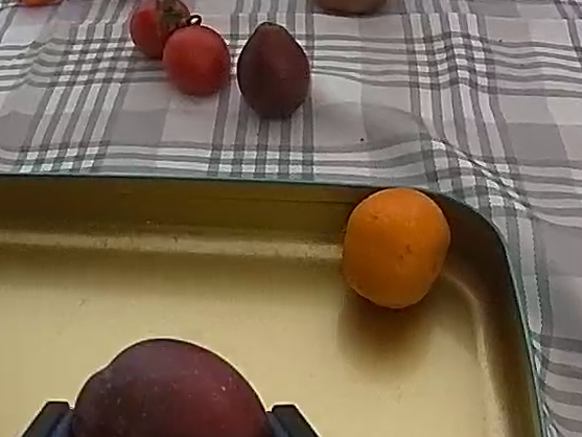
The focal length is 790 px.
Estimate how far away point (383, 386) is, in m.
0.267
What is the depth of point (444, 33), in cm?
39.8
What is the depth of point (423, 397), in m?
0.262
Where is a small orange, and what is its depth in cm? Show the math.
Location: (394, 247)
Opposite edges: (379, 307), (409, 188)
Size in pixels = √((409 - 379)² + (307 - 188)²) = 123 px
Physical size ≈ 4.5 cm
Depth = focal length × physical size / size in pixels = 790 × 4.5 / 123 = 28.9 cm
